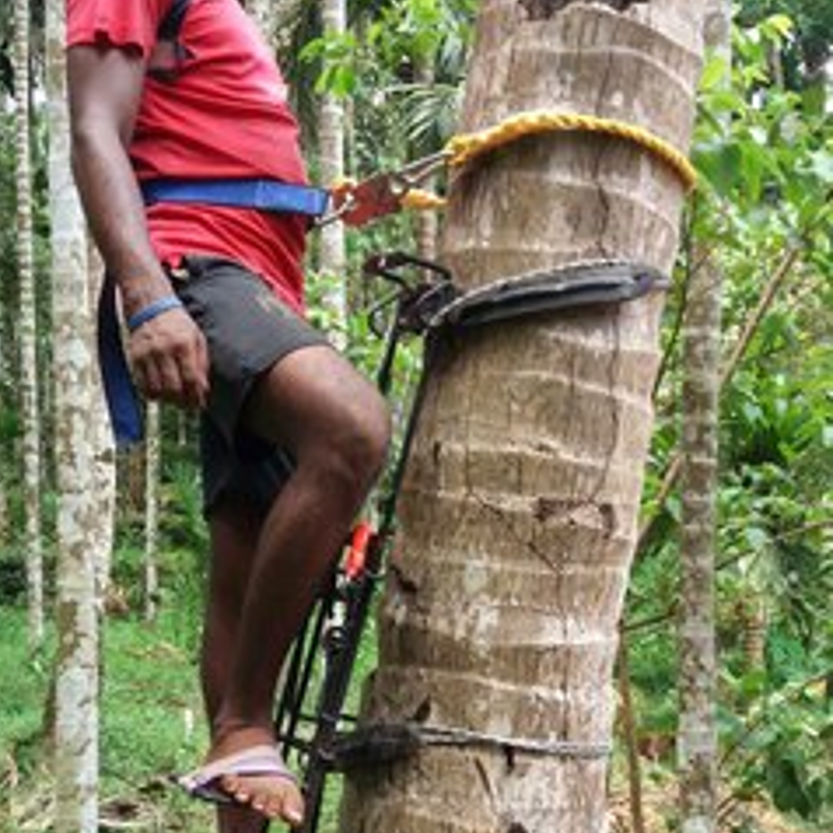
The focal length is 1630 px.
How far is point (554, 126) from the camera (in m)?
2.04
